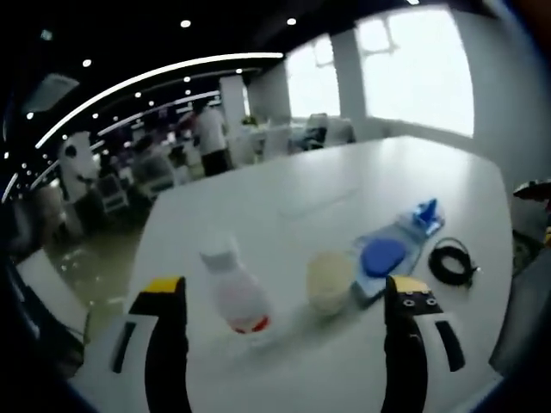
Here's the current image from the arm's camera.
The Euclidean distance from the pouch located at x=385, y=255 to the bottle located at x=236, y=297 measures 28 cm.
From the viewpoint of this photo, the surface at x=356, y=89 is 238 cm away.
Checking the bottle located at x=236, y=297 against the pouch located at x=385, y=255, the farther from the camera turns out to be the pouch.
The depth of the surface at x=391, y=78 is 180 cm.
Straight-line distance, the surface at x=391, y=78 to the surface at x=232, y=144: 269 cm.
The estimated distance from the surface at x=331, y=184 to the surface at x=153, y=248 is 61 cm.
